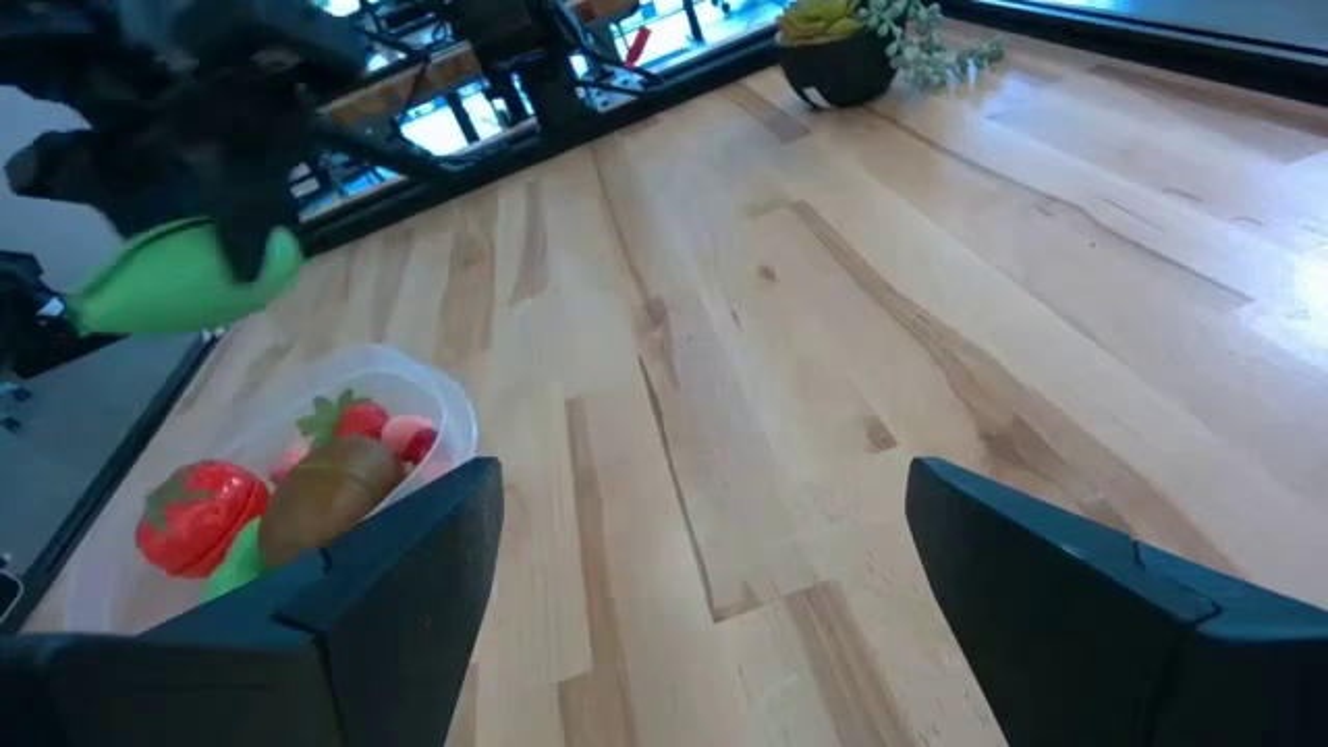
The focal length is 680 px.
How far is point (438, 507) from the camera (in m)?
0.084
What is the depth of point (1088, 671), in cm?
7.1
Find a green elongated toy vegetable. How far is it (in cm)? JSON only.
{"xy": [169, 289], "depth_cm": 25.9}
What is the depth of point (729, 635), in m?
0.221
